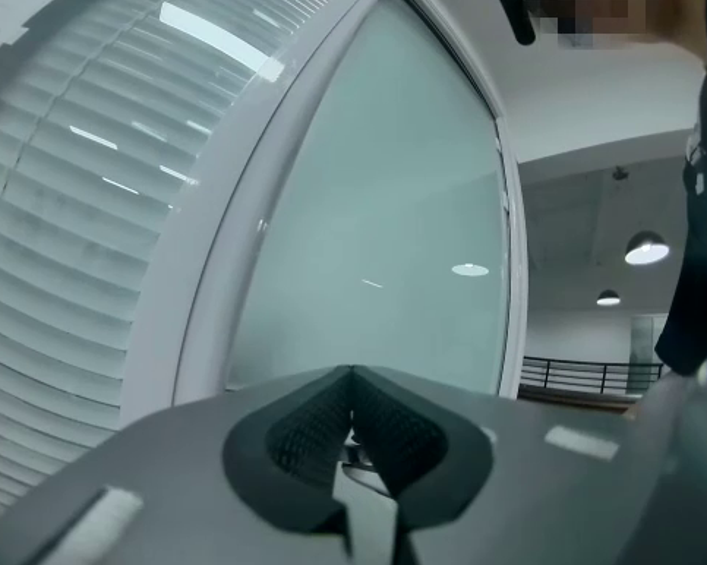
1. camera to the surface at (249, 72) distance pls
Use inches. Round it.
~6in
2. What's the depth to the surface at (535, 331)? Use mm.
~4348mm
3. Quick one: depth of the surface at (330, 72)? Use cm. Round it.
~21cm
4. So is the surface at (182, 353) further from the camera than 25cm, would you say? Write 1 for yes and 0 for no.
0
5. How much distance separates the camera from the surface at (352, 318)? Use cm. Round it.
~28cm
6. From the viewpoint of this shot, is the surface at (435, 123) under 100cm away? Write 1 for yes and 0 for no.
1
